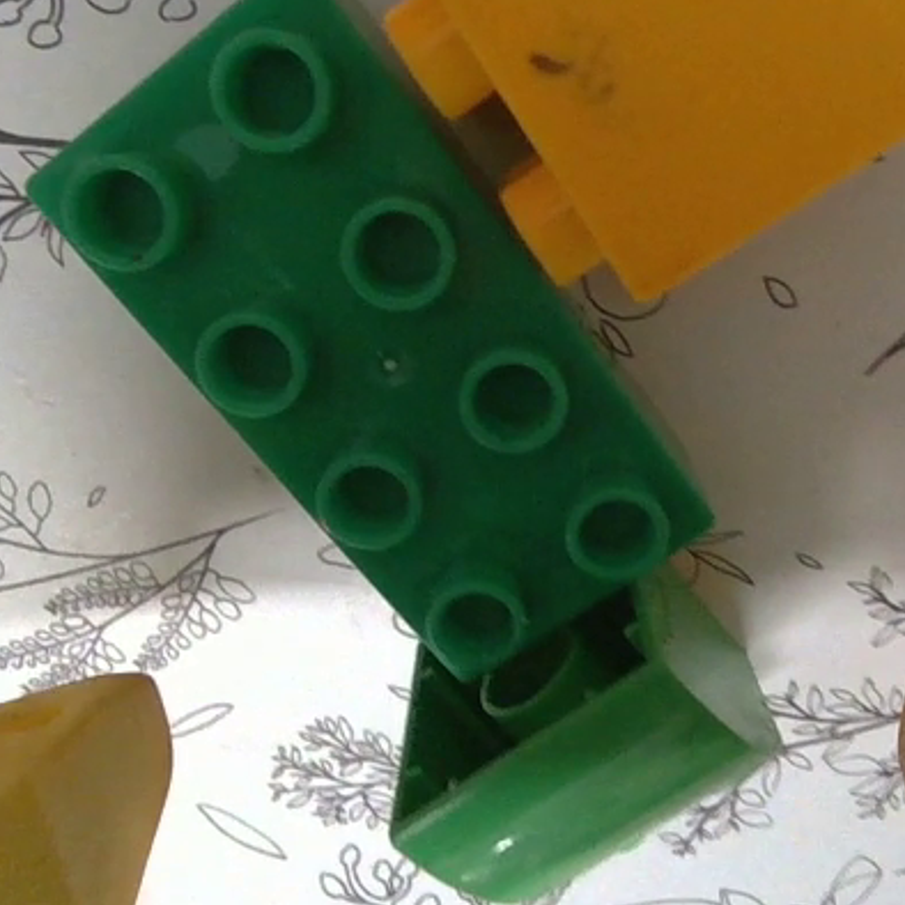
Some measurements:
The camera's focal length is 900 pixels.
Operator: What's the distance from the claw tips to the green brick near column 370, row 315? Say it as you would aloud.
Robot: Five centimetres.
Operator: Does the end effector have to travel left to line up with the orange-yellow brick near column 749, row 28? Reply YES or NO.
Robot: NO.
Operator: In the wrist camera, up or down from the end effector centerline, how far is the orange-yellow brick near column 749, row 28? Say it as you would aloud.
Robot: Up seven centimetres.
